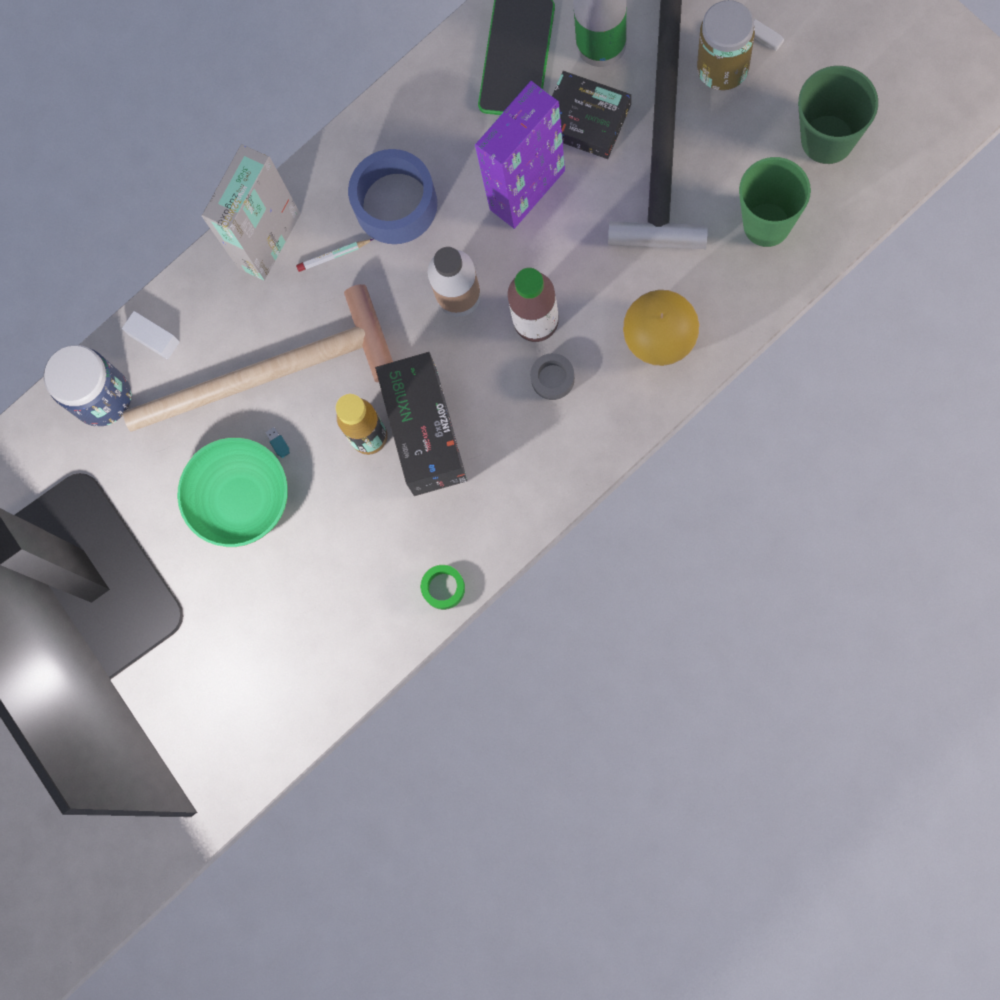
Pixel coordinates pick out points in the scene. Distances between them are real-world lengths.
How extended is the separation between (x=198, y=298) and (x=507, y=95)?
427 millimetres

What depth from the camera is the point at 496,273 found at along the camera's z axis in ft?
6.131

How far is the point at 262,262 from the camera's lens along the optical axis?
73.06 inches

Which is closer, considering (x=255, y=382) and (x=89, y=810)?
(x=89, y=810)

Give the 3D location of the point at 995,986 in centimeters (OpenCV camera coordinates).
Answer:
(75.3, 74.0, 249.6)

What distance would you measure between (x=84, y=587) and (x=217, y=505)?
0.174m

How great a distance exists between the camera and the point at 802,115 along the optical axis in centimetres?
177.4

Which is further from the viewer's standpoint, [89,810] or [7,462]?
[7,462]

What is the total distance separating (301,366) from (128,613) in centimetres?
33.5

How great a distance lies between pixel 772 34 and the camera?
1.887 m

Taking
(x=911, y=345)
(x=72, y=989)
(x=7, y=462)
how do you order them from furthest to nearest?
(x=911, y=345), (x=7, y=462), (x=72, y=989)

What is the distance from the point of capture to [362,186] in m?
1.876

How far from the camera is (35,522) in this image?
184.3cm

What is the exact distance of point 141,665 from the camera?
181.2cm

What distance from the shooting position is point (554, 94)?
187.5 cm

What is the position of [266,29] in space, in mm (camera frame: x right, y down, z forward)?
(-413, -831, 2901)

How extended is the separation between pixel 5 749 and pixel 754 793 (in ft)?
4.051
